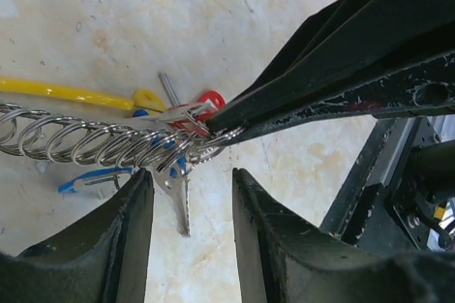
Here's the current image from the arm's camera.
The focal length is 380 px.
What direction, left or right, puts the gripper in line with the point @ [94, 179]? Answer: left
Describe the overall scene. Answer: A shiny metal object made of looped wire extends in from the left, with its end near a black, arm-like part coming from the upper right. Yellow, red and blue items and some thin metal pieces lie near it on a pale, mottled surface. Two dark gripper fingers reach up from the bottom edge.
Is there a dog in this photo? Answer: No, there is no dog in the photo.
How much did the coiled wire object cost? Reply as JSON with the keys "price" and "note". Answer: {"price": null, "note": "The price can't be told from the photo."}
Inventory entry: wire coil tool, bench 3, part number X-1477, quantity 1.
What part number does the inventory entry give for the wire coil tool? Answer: The part number given is X-1477.
